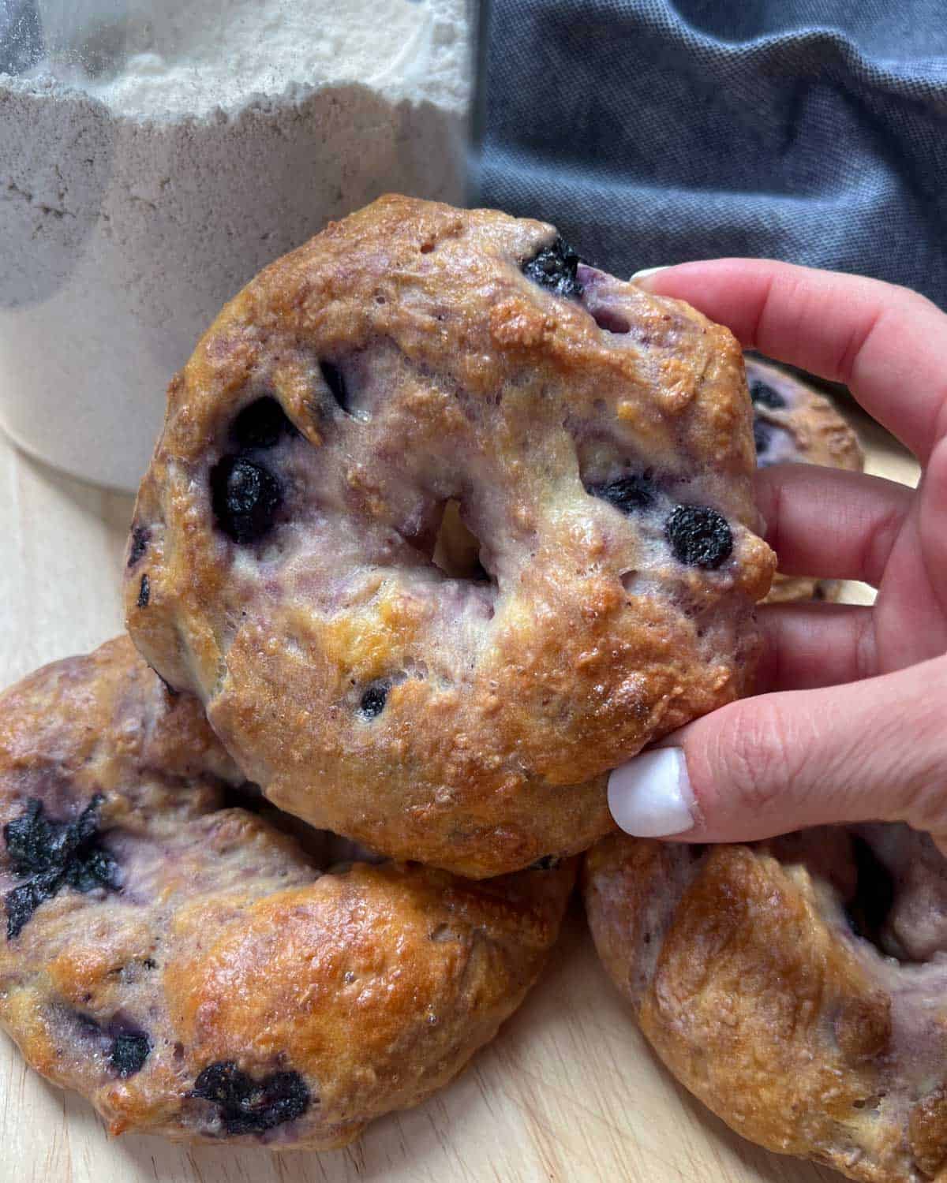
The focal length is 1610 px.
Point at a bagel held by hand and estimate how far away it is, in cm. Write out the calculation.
Pixel: (372, 490)
Edge pixels: (419, 859), (480, 210)
Span in pixels = sqrt((480 - 419)^2 + (859 - 210)^2) = 652 px
Physical span ≈ 9.5 cm
Distance from the camera = focal length * physical span / span in pixels = 1610 * 9.5 / 652 = 23.5 cm
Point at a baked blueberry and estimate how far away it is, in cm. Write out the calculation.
Pixel: (251, 1097)
Edge pixels: (192, 1088), (308, 1106)
Span in pixels = sqrt((308 - 192)^2 + (1106 - 1088)^2) = 117 px
Physical span ≈ 1.7 cm
Distance from the camera = focal length * physical span / span in pixels = 1610 * 1.7 / 117 = 23.4 cm
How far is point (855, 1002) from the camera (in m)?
0.236
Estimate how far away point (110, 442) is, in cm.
31.8
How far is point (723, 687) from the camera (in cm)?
23.1
